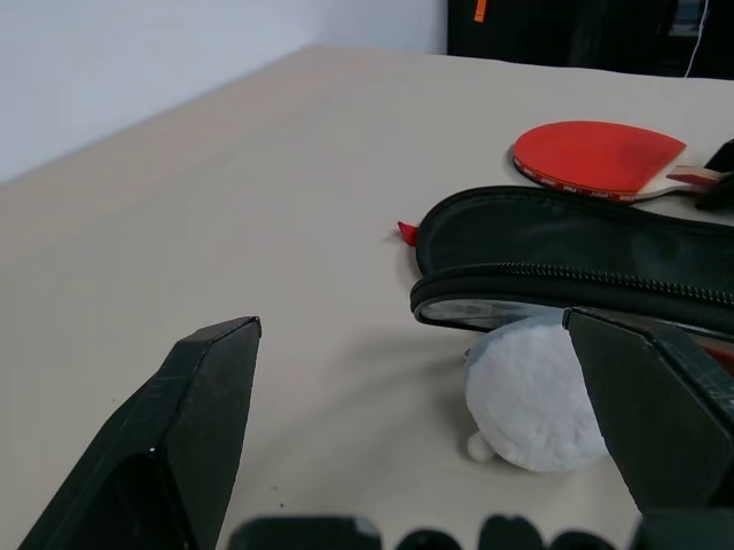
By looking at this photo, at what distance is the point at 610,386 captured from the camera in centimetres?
8.7

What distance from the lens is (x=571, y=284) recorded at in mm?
126

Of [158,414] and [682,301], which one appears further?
[682,301]

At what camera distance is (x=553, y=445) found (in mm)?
166

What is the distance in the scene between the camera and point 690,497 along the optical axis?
6.5cm

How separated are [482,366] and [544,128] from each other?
0.36m

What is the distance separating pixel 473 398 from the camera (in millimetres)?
181

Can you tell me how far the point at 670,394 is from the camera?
69 mm

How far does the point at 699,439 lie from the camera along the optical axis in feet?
0.21

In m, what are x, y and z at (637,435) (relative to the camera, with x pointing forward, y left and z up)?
(0.077, -0.047, -0.027)

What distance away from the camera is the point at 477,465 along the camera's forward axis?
0.652 ft

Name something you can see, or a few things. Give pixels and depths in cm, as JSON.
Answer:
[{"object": "white soft ball", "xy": [533, 395], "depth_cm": 16.5}]

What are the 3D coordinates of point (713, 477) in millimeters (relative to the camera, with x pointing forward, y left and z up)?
(60, -47, -27)

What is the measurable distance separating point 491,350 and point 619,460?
92 millimetres

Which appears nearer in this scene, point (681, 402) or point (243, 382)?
point (681, 402)

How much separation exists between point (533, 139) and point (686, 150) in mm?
147

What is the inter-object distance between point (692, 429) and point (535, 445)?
4.45 inches
